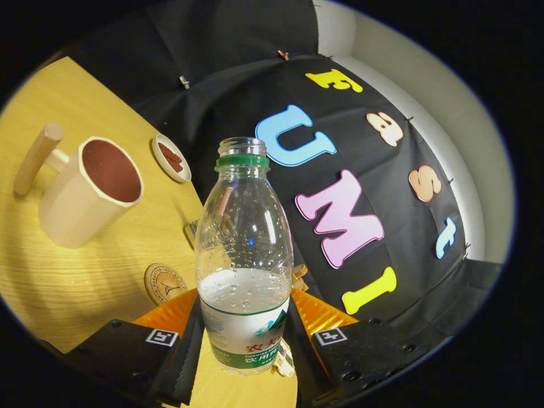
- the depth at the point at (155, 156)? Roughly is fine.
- 0.48 meters
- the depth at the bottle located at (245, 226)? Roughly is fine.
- 0.09 meters
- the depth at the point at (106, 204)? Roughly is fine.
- 0.09 meters
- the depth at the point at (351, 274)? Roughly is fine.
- 0.65 meters
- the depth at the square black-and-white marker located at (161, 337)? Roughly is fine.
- 0.05 meters
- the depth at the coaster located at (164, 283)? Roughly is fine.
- 0.21 meters
